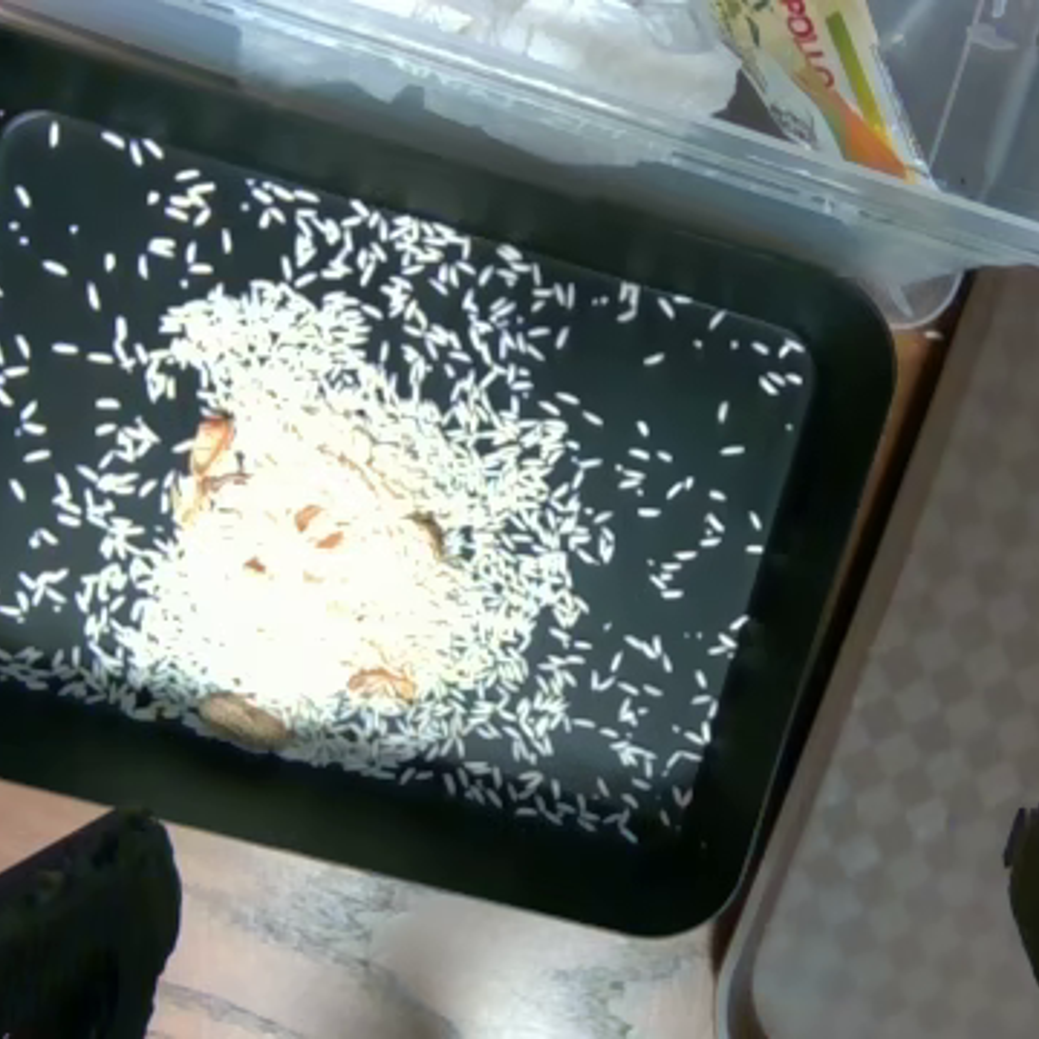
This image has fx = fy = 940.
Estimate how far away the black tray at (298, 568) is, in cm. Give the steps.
Real size ≈ 19.6 cm
Edges: (233, 832), (404, 148)
Size in pixels = sqrt((404 - 233)^2 + (832 - 148)^2) = 705 px
Depth = focal length * real size / size in pixels = 940 * 19.6 / 705 = 26.1 cm
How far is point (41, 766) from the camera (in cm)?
26.0
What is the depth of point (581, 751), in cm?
29.3
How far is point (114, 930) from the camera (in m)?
0.086
